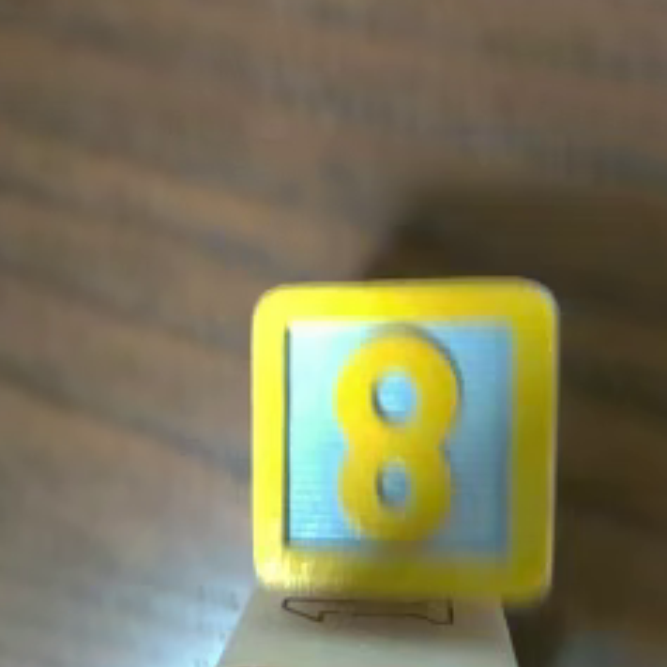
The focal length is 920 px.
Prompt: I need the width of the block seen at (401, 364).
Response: ~2.9 centimeters

